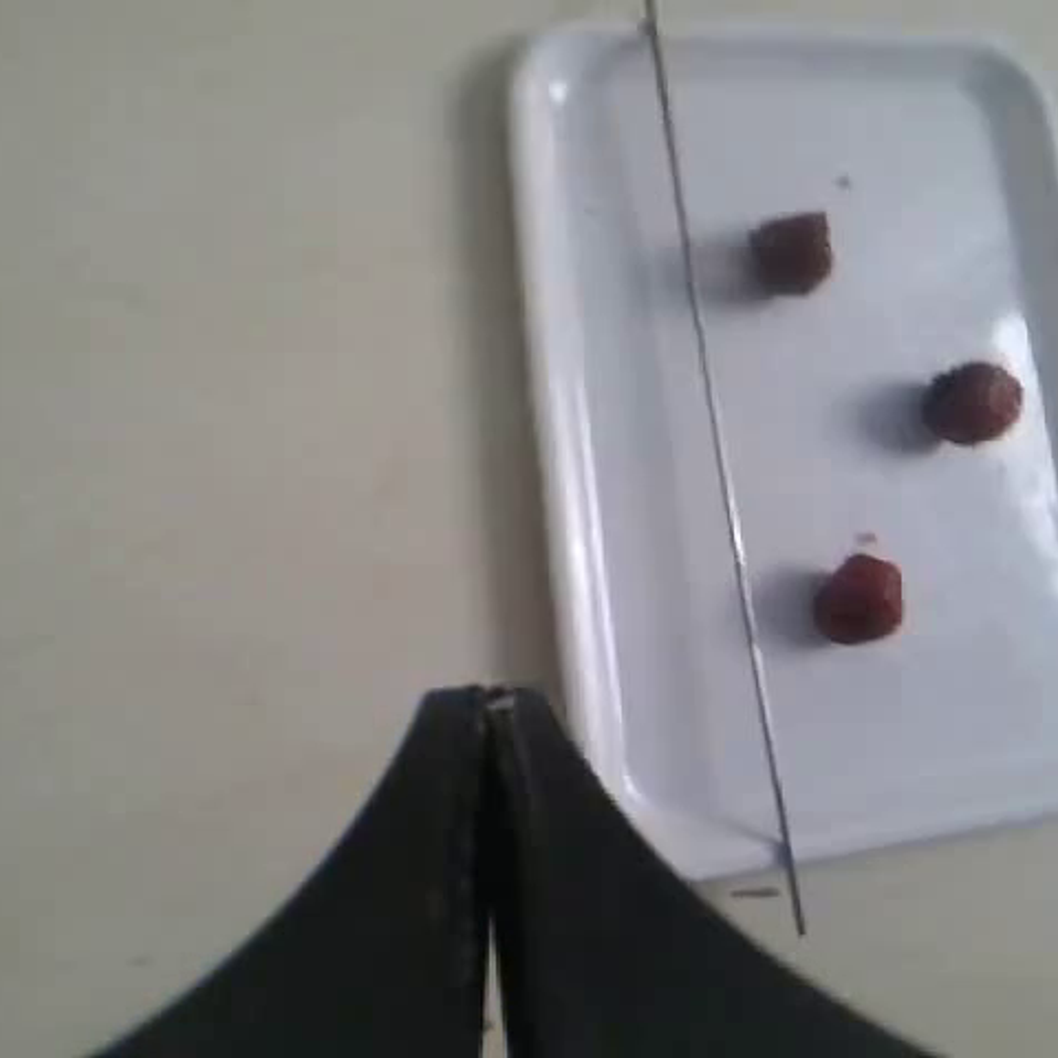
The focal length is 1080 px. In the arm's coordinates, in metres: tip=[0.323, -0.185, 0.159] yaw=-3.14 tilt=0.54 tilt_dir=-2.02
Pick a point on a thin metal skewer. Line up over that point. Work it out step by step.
Thin metal skewer: at (662, 82)
Spot straight below the gripper: (312, 679)
Error right in the image ≈ 0.108 m
Error up in the image ≈ 0.187 m
Image right, in the arm's axes = (cos(yaw), sin(yaw)) = (cos(-3.14), sin(-3.14)) = (-1.000, -0.002)
Image up, in the arm's axes = (-sin(yaw), cos(yaw)) = (0.002, -1.000)
Move = error right * image right + error up * image up = 0.108 * (-1.000, -0.002) + 0.187 * (0.002, -1.000) = (-0.108, -0.187) m
New position = tip + move = (0.323, -0.185) + (-0.108, -0.187) = (0.215, -0.372) m
Distance to move = sqrt((-0.108)^2 + (-0.187)^2) = 0.216 m
Lined up before the move (within 0.02 m)? 0.216 >= 0.02, so no
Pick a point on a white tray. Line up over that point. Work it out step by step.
White tray: at (1015, 704)
Spot straight below the gripper: (312, 679)
Error right in the image ≈ 0.211 m
Error up in the image ≈ -0.008 m
Image right, in the arm's axes = (cos(yaw), sin(yaw)) = (cos(-3.14), sin(-3.14)) = (-1.000, -0.002)
Image up, in the arm's axes = (-sin(yaw), cos(yaw)) = (0.002, -1.000)
Move = error right * image right + error up * image up = 0.211 * (-1.000, -0.002) + (-0.008) * (0.002, -1.000) = (-0.211, 0.008) m
New position = tip + move = (0.323, -0.185) + (-0.211, 0.008) = (0.112, -0.177) m
Distance to move = sqrt((-0.211)^2 + 0.008^2) = 0.211 m
Lined up before the move (within 0.02 m)? 0.211 >= 0.02, so no
